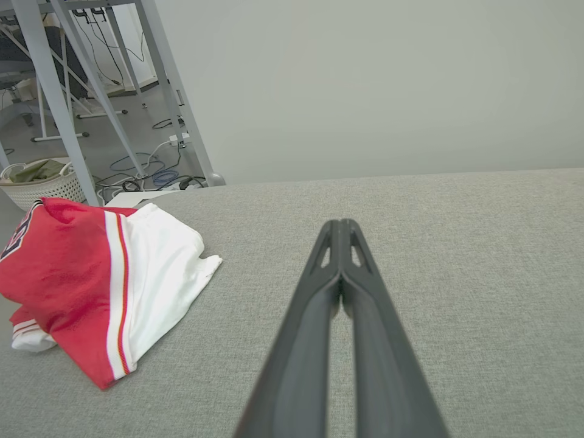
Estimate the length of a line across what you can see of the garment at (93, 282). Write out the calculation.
Actual span ≈ 15.1 cm
Edges: (16, 230), (167, 331)
Apparent span = √((167 − 16)² + (331 − 230)²) = 182 px
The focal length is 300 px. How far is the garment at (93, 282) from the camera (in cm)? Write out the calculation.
Depth = focal length × actual span ÷ apparent span = 300 × 15.1 ÷ 182 = 24.9 cm
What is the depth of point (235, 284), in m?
0.299
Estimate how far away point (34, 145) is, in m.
1.789
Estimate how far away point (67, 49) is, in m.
1.832
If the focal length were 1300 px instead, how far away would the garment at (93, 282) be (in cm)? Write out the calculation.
Depth = focal length × actual span ÷ apparent span = 1300 × 15.1 ÷ 182 = 107.9 cm
